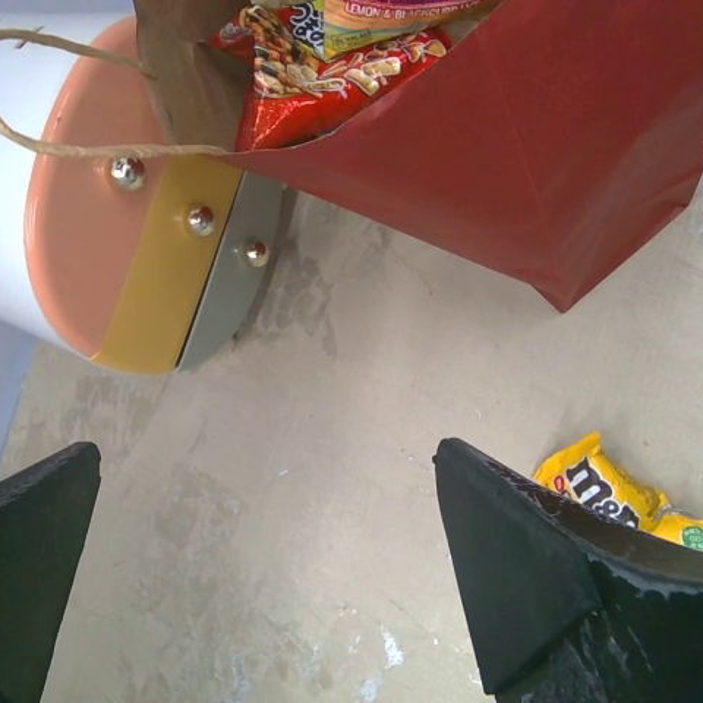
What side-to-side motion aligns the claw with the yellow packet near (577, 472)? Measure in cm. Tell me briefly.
It's 19.2 cm to the right.
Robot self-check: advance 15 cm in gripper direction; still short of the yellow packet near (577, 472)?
No
